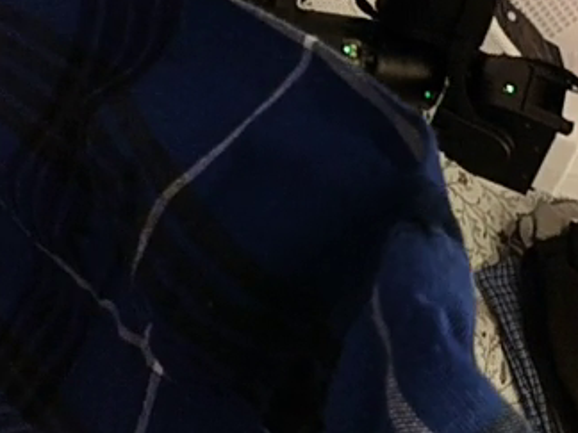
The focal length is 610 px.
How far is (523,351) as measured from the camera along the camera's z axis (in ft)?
1.649

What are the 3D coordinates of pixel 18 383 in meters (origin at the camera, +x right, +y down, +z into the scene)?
(-0.122, 0.073, 0.247)

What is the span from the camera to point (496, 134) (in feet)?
1.098

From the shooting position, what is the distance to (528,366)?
1.637 feet

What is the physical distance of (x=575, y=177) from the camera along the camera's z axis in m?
0.340

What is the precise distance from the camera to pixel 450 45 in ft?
1.115

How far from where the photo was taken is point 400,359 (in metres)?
0.081

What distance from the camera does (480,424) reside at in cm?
7.3

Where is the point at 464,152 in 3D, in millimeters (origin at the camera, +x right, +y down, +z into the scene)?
(104, -38, 349)

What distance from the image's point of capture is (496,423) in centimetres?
7.4

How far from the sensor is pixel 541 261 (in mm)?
494

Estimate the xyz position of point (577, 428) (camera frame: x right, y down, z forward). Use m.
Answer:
(0.242, 0.186, 0.459)
